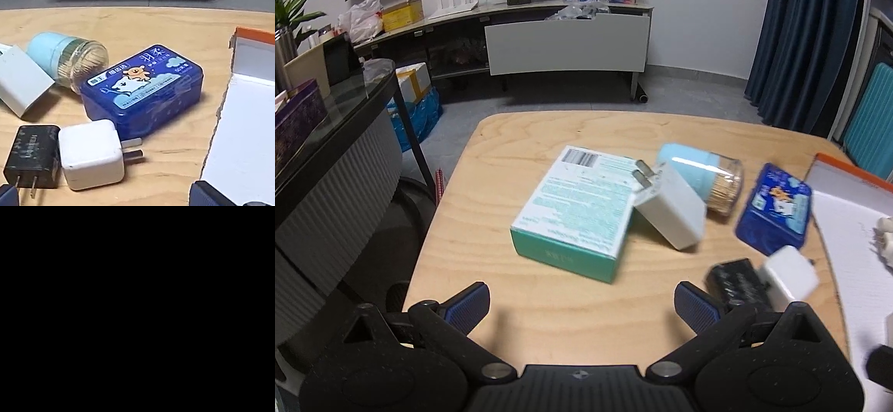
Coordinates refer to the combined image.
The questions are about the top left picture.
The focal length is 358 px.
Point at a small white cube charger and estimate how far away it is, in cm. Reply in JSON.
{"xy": [92, 161], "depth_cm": 22.4}
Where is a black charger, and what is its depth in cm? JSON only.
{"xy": [35, 156], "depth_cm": 23.8}
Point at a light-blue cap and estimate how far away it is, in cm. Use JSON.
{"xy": [42, 48], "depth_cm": 31.0}
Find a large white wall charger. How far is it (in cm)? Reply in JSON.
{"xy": [18, 82], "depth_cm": 28.9}
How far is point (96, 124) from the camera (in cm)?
24.6
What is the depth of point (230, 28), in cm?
37.8
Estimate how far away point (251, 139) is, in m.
0.252
